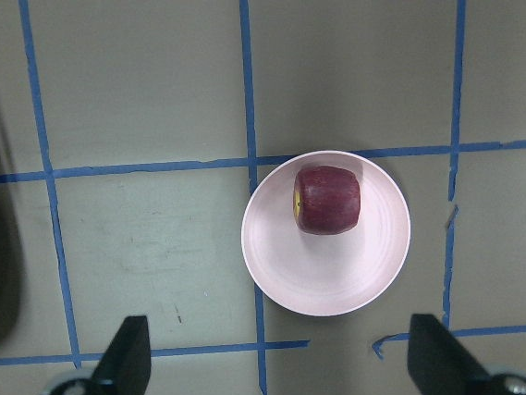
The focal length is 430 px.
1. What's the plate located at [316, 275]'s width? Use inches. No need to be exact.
8 inches
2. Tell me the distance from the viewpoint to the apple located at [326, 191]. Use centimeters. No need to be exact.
44 centimeters
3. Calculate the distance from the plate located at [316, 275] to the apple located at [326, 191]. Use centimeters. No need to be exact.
14 centimeters
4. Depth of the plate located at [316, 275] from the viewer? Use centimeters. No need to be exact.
54 centimeters
